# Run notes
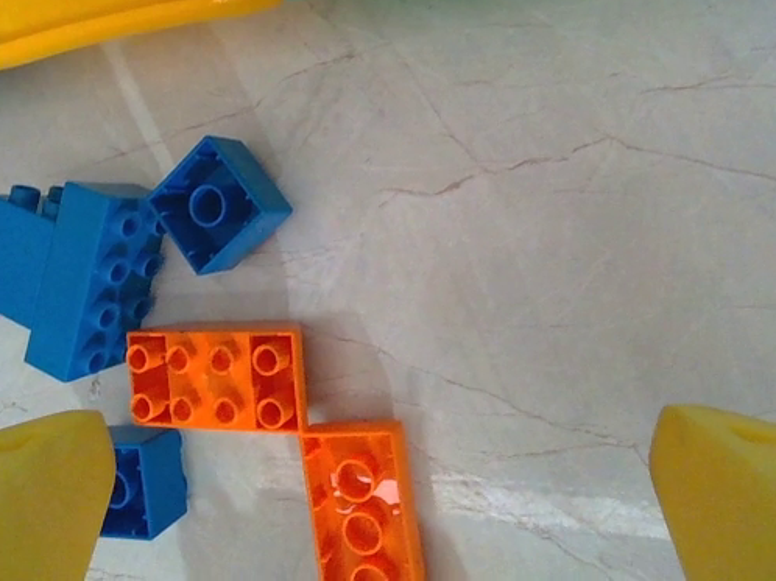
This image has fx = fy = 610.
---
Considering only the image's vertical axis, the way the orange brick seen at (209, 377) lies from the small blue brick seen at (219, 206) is down.
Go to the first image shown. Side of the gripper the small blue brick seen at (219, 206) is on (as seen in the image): left
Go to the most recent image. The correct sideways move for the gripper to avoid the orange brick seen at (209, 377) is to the right.
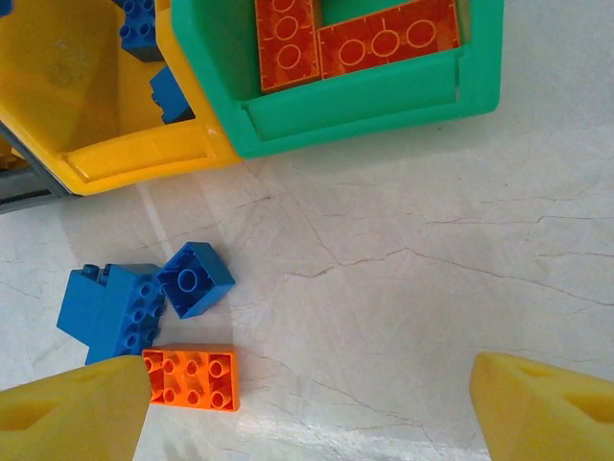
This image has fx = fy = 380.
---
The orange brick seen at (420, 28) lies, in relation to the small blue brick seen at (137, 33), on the right side of it in the image.
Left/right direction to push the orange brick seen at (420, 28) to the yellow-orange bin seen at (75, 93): left.
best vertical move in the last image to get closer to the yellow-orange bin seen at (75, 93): up
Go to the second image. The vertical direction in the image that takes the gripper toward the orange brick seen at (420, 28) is up.
